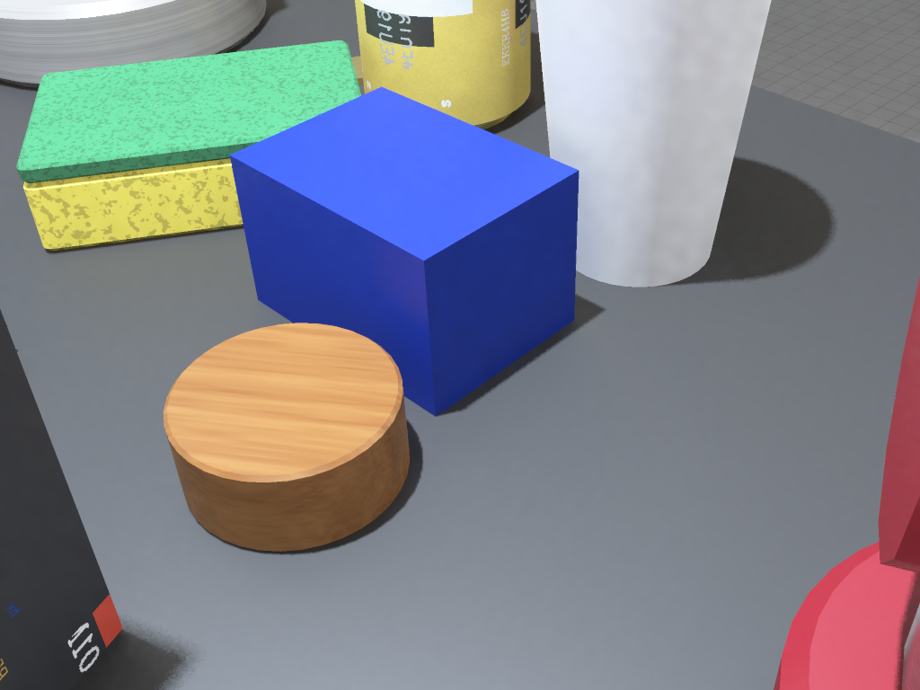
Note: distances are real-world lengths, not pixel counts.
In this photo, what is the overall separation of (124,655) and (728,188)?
0.240m

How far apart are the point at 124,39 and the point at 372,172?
0.659 ft

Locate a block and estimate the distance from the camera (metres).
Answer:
(412, 238), 0.254 metres

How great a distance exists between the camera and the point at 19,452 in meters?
0.187

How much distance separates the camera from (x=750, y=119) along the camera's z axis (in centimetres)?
39.7

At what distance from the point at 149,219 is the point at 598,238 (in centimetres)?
14.3

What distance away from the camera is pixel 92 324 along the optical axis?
1.029 ft

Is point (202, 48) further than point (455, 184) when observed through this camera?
Yes

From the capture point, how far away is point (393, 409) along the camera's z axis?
0.243 meters

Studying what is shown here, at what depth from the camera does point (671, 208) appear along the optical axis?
298mm

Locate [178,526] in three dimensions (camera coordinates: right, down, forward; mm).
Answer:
(-66, 42, 250)

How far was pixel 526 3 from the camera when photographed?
14.95 inches

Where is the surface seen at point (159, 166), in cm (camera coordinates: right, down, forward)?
(-9.3, -5.5, 33.3)

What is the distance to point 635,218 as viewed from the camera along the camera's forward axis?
0.300 metres

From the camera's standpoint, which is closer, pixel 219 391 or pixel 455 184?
pixel 219 391

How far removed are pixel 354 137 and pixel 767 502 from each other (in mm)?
145

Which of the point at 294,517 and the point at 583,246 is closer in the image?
the point at 294,517

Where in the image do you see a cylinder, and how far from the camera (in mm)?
[289,436], 238 mm

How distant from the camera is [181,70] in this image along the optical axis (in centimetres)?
37.5
